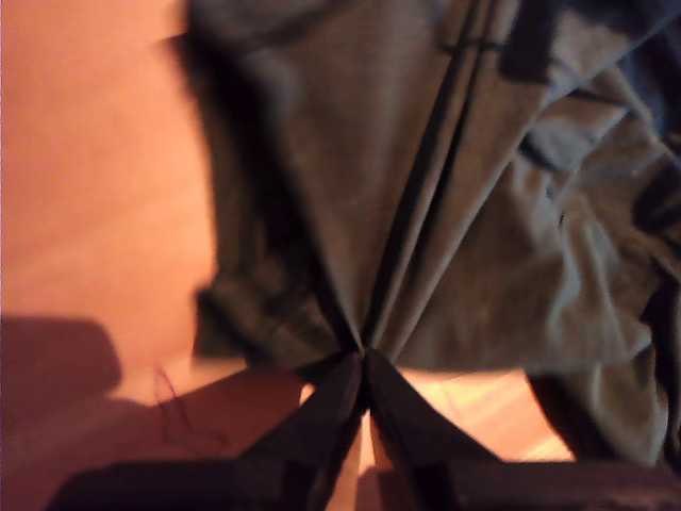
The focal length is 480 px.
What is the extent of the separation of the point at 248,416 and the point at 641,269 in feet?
0.577

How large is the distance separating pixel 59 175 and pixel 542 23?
0.188m

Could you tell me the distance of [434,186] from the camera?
0.171 meters

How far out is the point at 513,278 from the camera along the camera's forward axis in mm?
186

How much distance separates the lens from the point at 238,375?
0.170 meters

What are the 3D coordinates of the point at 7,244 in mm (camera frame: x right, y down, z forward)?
(-112, -7, 157)

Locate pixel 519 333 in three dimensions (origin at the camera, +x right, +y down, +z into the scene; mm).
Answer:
(64, 26, 184)

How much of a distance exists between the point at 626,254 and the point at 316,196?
0.142m

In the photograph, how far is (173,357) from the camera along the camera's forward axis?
6.53 inches

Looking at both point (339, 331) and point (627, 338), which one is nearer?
point (339, 331)

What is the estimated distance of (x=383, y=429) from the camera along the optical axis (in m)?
0.100

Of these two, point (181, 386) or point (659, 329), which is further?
point (659, 329)

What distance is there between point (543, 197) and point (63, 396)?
7.31 inches

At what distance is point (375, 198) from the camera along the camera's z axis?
16.8 centimetres

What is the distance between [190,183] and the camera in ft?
0.557

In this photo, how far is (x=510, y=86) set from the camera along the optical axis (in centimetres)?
18.6

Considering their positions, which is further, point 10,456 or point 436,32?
point 436,32

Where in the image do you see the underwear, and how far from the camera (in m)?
(447, 213), 0.173 m
